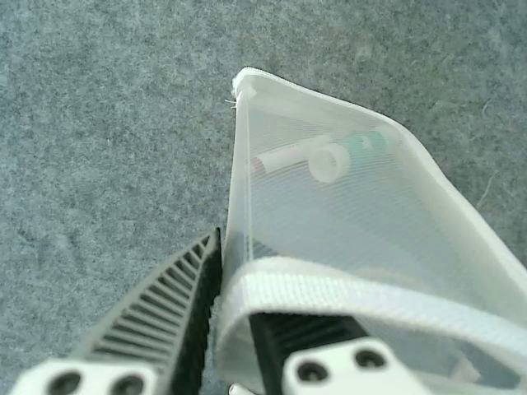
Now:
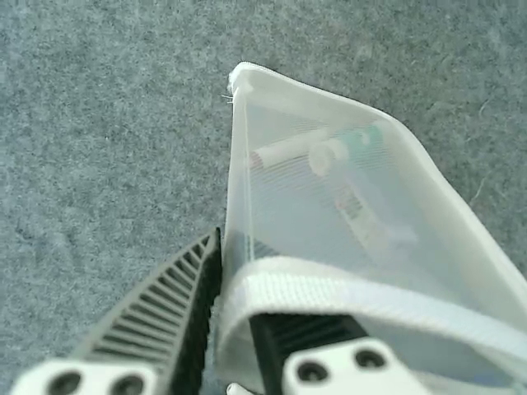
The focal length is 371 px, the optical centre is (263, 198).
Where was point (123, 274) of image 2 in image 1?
[125, 275]
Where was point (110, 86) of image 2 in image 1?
[112, 89]
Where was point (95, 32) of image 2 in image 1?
[96, 35]
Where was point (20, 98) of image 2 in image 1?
[22, 101]
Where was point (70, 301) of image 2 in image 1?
[72, 303]
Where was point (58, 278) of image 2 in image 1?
[60, 280]
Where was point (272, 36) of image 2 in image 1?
[272, 38]
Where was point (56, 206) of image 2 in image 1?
[58, 207]
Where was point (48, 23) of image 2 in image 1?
[49, 26]
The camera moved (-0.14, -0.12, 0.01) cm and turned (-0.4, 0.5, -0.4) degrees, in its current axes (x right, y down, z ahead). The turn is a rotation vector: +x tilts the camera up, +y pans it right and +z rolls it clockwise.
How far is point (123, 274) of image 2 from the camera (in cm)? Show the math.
In image 1: (125, 275)
Lens distortion: small
With the camera's turn undone = (125, 275) rotated by (0.4, -0.5, 0.4) degrees = (121, 272)
Parallax in x = 121 - 123 = -2 px, too small to triangulate
Depth by eye ~ 26.7 cm
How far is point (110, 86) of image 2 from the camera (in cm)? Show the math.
In image 1: (112, 89)
Lens distortion: small
With the camera's turn undone = (112, 89) rotated by (0.4, -0.5, 0.4) degrees = (109, 85)
Parallax in x = 109 - 110 = -1 px, too small to triangulate
Depth by eye ~ 26.4 cm
